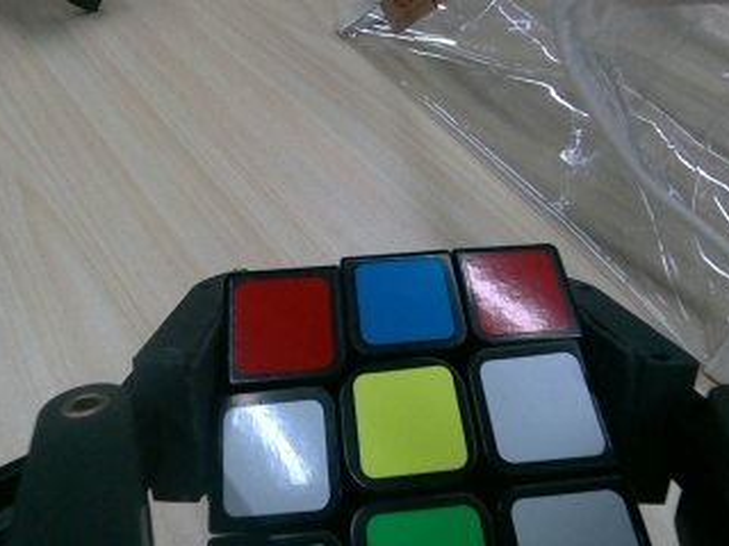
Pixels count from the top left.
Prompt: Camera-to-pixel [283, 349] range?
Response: I'd say 8.0 cm.

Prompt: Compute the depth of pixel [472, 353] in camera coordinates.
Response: Depth: 8.0 cm.

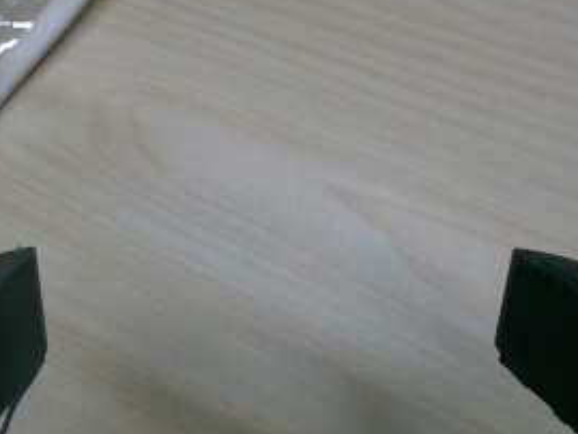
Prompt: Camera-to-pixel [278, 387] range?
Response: I'd say 11.9 cm.

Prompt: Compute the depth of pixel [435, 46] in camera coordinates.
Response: Depth: 18.1 cm.

